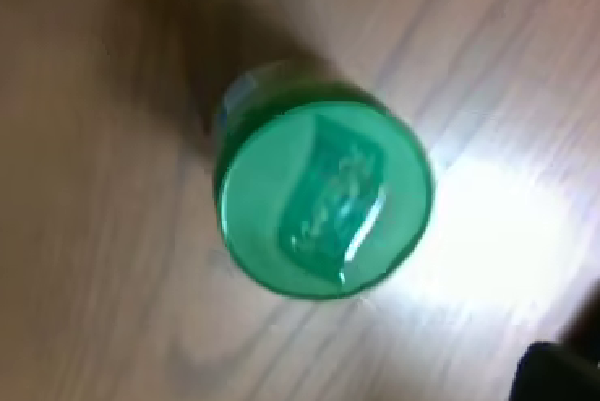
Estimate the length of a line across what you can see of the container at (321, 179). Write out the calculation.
True size ≈ 6.3 cm
Edges: (214, 181), (432, 181)
Size in the image = 432 - 214 = 218 px
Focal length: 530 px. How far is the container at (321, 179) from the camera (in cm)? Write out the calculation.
Depth = focal length × true size / size in the image = 530 × 6.3 / 218 = 15.3 cm
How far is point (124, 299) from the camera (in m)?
0.262
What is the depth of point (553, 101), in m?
0.228
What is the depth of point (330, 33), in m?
0.215
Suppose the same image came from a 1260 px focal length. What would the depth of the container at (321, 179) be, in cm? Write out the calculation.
Depth = focal length × true size / size in the image = 1260 × 6.3 / 218 = 36.4 cm
